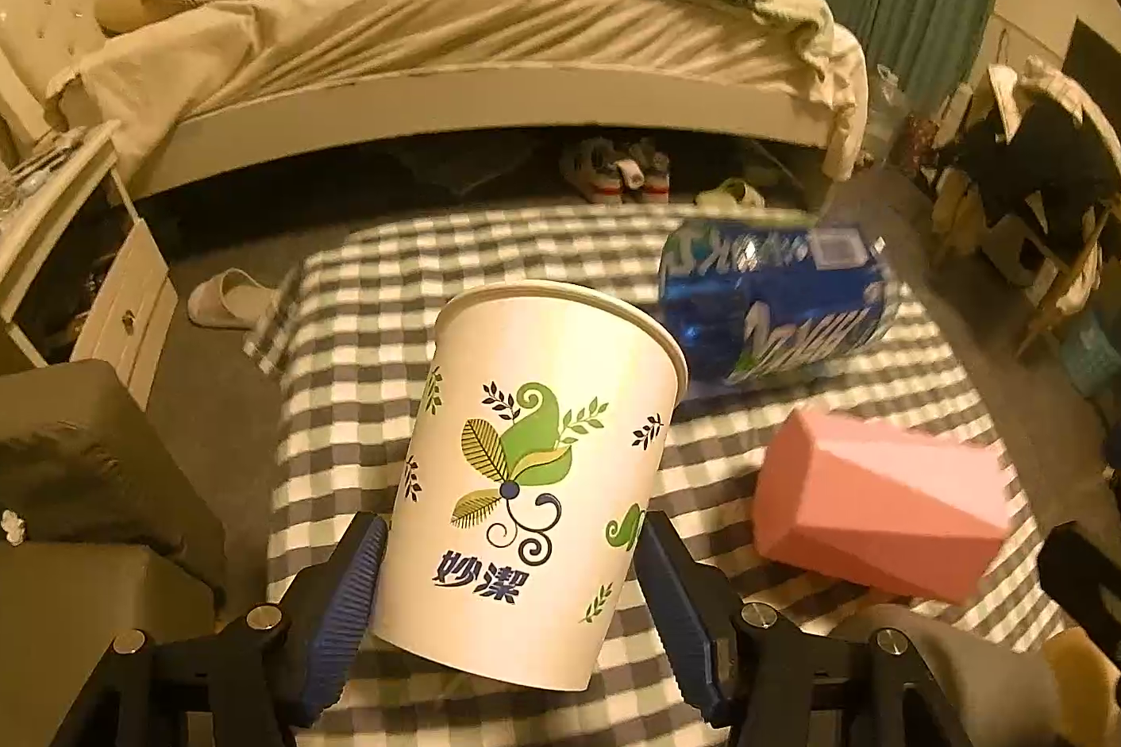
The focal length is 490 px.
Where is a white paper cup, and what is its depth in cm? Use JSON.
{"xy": [551, 392], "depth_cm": 10.0}
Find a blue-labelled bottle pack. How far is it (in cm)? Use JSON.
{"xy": [754, 302], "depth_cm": 15.6}
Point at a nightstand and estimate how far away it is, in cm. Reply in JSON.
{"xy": [97, 309], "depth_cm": 62.1}
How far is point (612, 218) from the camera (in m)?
0.271
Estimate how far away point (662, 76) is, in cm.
85.0
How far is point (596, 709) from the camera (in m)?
0.132
